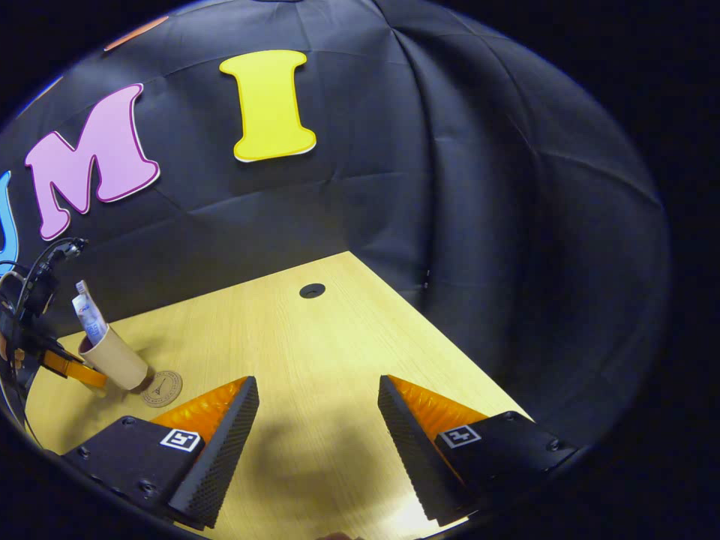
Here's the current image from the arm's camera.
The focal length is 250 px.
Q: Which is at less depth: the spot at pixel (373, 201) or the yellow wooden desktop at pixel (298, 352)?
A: the yellow wooden desktop at pixel (298, 352)
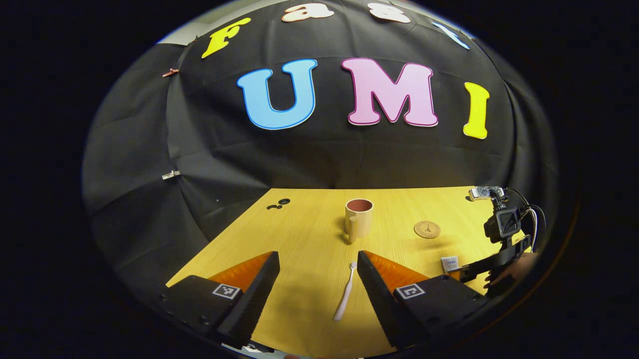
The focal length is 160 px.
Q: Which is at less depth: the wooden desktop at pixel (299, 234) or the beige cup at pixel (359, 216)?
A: the beige cup
